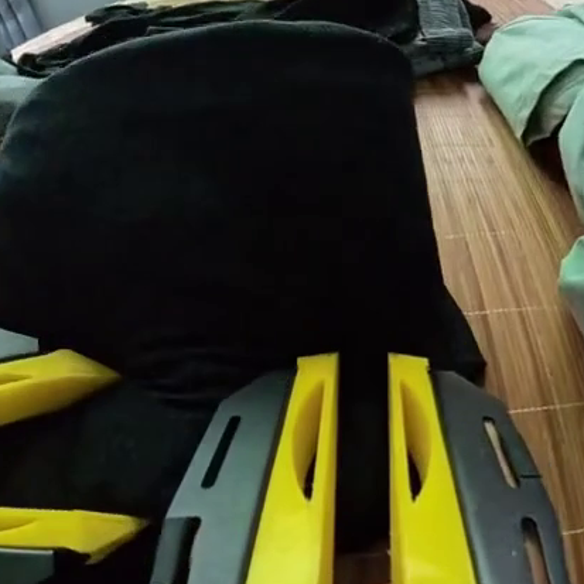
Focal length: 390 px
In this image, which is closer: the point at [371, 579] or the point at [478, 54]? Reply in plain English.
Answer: I'd say the point at [371, 579].
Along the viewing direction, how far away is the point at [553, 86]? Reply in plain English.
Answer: 10.8 in.
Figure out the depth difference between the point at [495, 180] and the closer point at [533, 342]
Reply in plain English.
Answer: It's 4.1 in farther away.
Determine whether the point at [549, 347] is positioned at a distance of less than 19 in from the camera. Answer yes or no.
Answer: Yes
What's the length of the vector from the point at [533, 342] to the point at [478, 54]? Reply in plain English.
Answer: Best guess: 17.0 in.
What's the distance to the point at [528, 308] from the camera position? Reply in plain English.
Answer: 9.5 in or so.
